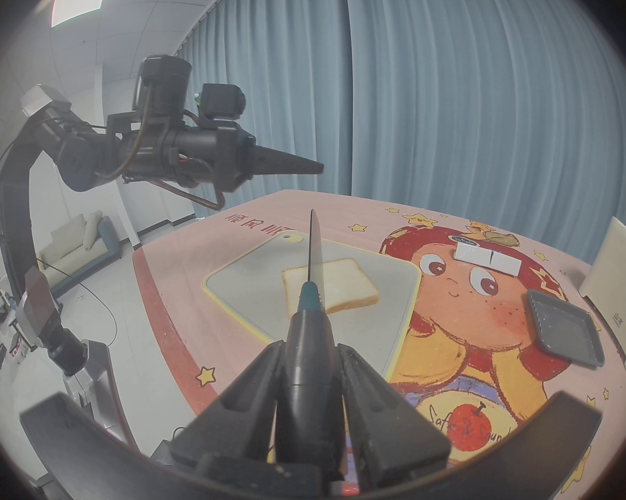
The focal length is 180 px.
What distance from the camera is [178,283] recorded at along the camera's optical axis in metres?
0.234

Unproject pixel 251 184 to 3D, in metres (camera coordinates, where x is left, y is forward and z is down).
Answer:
(0.589, 1.643, -0.634)

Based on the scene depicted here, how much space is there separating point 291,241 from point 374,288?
0.588 ft

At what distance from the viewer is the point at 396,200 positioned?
3.120 feet

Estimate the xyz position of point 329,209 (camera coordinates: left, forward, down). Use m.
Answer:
(-0.045, 0.471, -0.107)

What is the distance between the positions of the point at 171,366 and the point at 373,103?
1.192 meters

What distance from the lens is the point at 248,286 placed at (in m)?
0.226

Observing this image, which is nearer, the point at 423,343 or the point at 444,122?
the point at 423,343

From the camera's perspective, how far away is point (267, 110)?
1.158m

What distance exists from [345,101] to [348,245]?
977 millimetres

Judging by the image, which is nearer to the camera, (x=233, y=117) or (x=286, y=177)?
(x=233, y=117)

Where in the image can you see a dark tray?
[562,328]

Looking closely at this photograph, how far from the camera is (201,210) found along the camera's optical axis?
2.681 metres

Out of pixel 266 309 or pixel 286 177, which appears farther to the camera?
pixel 286 177

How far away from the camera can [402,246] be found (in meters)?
0.295

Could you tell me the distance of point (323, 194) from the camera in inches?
23.99

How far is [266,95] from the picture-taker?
1.092 metres

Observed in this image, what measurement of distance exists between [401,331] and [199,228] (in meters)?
0.485
